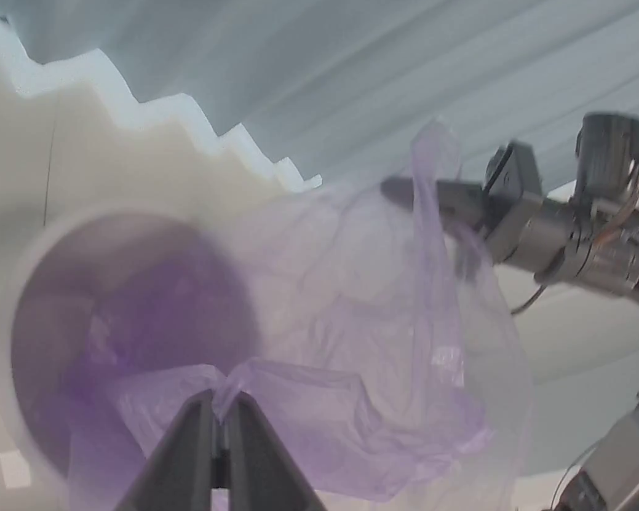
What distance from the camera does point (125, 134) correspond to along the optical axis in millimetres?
486

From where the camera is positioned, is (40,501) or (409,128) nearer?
(40,501)

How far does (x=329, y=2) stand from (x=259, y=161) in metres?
0.47

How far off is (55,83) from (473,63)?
2.941 feet

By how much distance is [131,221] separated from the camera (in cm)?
22.1

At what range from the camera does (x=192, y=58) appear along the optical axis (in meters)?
0.46

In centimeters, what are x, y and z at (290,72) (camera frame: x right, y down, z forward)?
(-4.0, -36.7, 59.1)

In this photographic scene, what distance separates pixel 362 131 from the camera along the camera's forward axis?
873 millimetres

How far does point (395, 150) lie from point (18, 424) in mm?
1059

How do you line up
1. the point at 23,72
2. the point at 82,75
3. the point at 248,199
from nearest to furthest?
the point at 23,72 < the point at 82,75 < the point at 248,199

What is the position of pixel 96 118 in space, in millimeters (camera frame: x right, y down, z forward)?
(-378, -245, 436)

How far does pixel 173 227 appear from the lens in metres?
0.25

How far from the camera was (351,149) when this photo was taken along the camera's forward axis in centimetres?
94.4

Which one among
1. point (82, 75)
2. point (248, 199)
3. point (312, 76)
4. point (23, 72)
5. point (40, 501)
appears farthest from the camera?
point (248, 199)

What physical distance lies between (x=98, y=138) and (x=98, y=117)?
4.7cm

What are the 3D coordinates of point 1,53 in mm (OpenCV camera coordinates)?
(-487, -336, 281)

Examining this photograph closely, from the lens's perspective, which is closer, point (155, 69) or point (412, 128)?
point (155, 69)

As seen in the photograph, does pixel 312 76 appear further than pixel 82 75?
Yes

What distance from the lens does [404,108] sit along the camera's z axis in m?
0.81

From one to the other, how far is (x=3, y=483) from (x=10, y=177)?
39.2 cm

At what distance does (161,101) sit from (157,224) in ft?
1.69

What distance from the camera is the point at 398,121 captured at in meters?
0.86

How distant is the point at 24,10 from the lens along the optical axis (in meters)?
0.26
